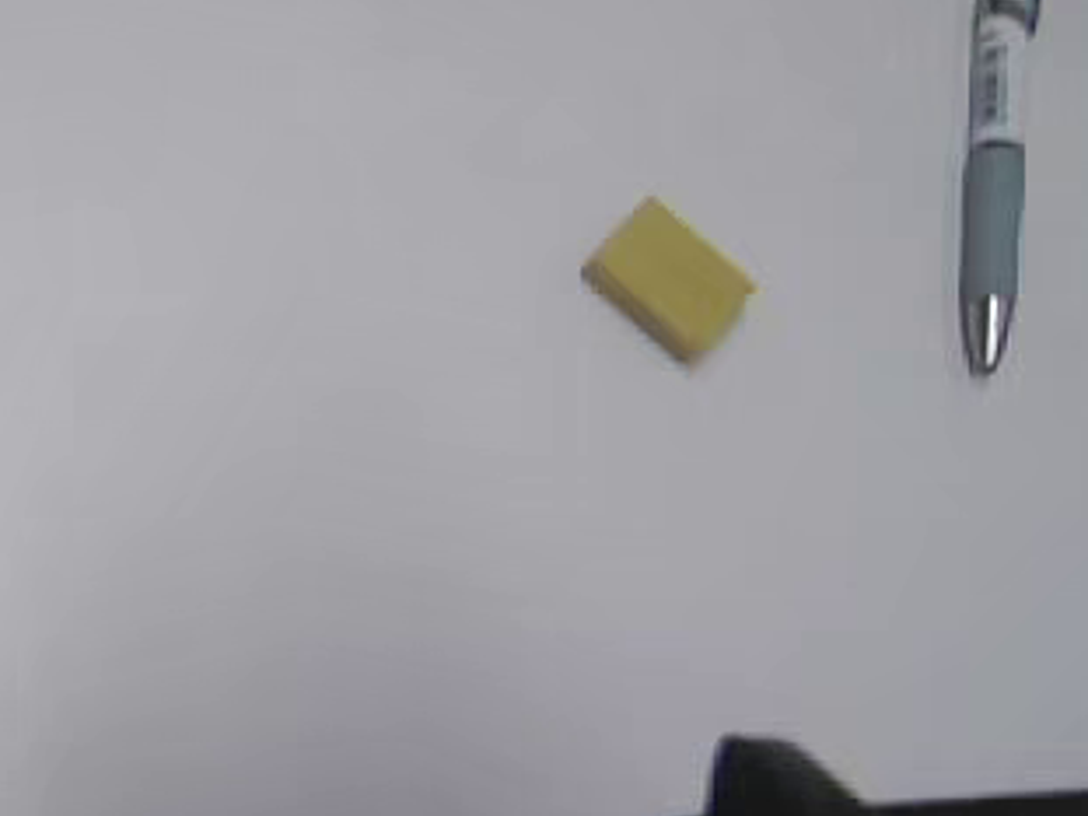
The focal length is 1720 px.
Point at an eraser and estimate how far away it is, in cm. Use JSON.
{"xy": [659, 271], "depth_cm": 37.4}
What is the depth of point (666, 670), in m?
0.359
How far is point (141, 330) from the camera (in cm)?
36.8
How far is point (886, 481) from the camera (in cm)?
37.6
